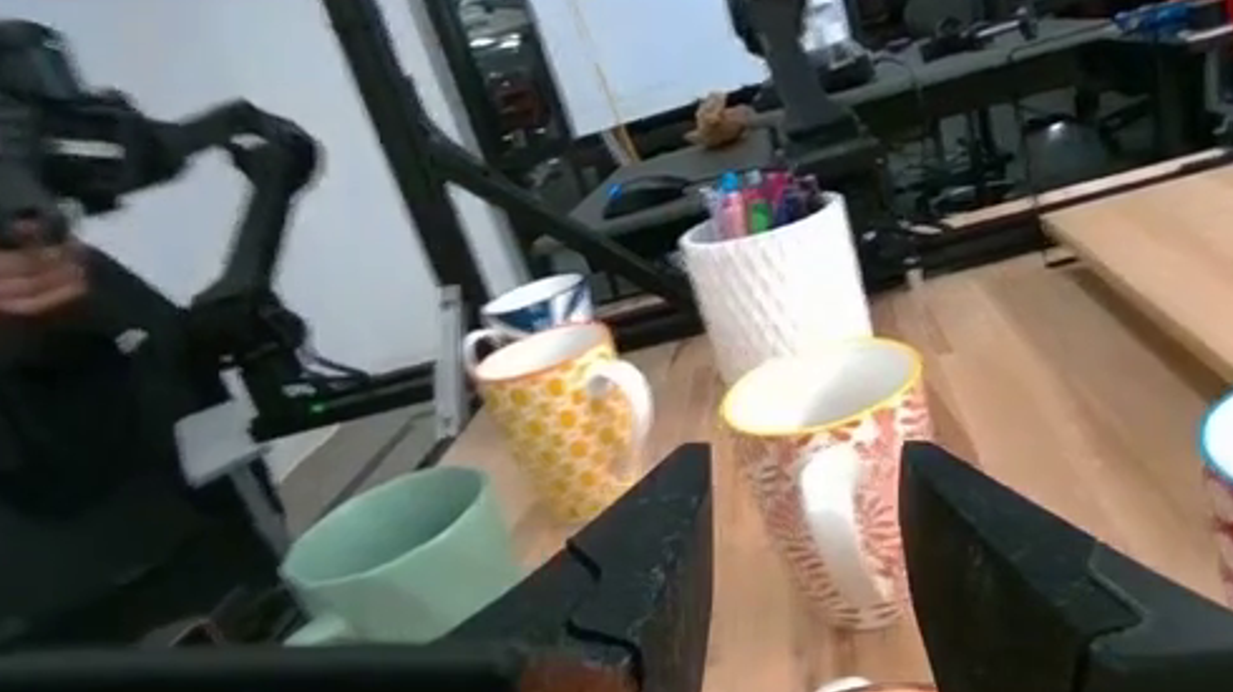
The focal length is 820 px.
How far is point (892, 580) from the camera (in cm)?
34.0
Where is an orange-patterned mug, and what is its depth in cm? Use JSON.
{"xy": [831, 461], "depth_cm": 30.2}
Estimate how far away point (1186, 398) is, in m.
0.446
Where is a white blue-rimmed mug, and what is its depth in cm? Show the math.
Pixel: (552, 300)
Opposite edges: (463, 340), (589, 289)
Span in the image = sqrt((589 - 463)**2 + (340 - 289)**2) = 136 px
Real span ~ 10.2 cm
Depth = focal length * real span / span in the image = 820 * 10.2 / 136 = 61.5 cm
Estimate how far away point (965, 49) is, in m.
1.059
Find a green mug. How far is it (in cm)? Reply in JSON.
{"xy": [401, 564], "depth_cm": 31.7}
